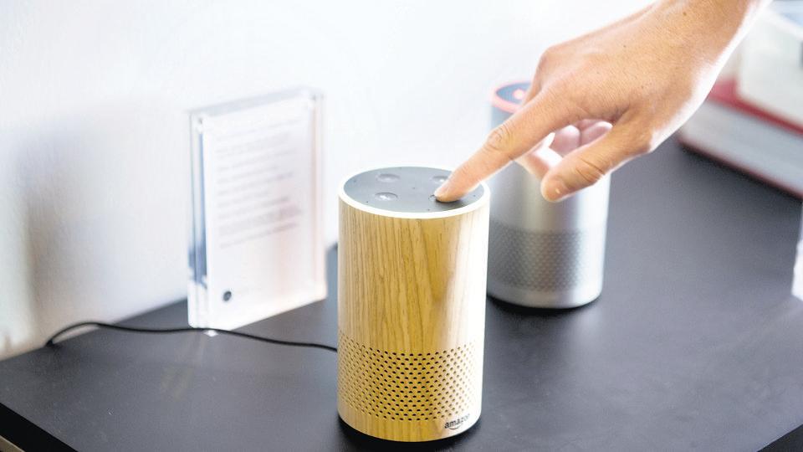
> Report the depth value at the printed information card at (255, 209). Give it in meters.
About 1.167 m
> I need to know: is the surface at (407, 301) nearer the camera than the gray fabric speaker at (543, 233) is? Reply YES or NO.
YES
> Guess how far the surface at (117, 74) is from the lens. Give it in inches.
About 44.5 in
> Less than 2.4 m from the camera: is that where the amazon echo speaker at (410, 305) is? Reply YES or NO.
YES
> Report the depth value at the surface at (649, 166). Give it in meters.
About 1.487 m
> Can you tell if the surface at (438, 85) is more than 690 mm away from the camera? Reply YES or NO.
YES
